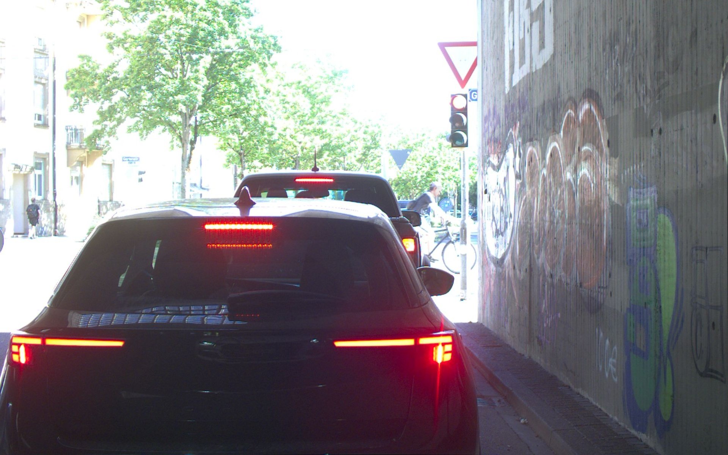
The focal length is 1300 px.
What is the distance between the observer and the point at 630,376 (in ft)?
27.2

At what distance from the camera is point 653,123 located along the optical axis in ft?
25.2

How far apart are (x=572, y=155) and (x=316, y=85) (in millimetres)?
68242

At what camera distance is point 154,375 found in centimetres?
441

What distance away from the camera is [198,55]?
57033mm

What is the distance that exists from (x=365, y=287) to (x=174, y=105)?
50041 mm

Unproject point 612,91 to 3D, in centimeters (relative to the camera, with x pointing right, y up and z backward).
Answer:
(171, 89, -885)

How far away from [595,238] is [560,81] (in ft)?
6.32

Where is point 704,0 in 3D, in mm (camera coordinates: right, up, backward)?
(1747, 1129, -6626)

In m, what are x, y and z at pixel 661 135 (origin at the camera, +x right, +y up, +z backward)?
(1.73, 0.50, -7.50)

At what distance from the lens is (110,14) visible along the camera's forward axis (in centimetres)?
6409

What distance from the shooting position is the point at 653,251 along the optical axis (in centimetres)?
770

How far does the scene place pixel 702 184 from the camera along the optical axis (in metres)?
6.69

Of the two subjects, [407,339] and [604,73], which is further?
[604,73]

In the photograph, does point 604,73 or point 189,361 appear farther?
point 604,73

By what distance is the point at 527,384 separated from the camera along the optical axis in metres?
10.6

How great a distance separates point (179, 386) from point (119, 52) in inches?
2559

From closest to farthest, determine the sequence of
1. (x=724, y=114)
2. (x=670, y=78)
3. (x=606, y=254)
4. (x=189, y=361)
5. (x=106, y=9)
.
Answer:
(x=189, y=361) → (x=724, y=114) → (x=670, y=78) → (x=606, y=254) → (x=106, y=9)

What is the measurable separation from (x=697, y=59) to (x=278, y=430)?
3487 mm

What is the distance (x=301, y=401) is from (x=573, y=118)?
248 inches

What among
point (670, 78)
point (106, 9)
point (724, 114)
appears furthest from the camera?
point (106, 9)

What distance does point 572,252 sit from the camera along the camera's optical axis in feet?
34.0

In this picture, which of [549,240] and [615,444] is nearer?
[615,444]
